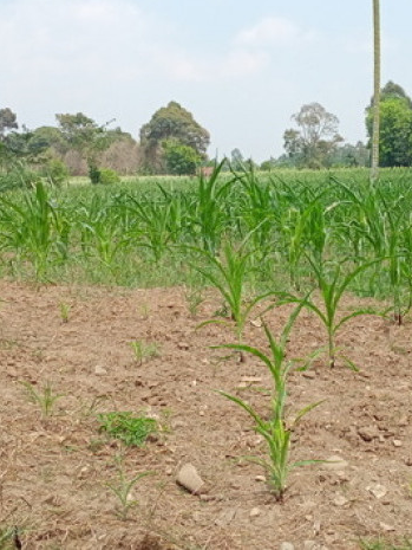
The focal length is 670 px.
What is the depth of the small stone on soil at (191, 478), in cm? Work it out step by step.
Opposite edges: (178, 469), (204, 489)
True size ≈ 8.4 cm
Size in the image = √((204 - 178)² + (489 - 469)²) = 33 px
Distance = focal length × true size / size in the image = 670 × 8.4 / 33 = 170.5 cm
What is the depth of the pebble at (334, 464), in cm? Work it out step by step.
Opposite edges: (322, 462), (348, 465)
True size ≈ 7.1 cm
Size in the image = √((348 - 322)² + (465 - 462)²) = 26 px
Distance = focal length × true size / size in the image = 670 × 7.1 / 26 = 183.0 cm
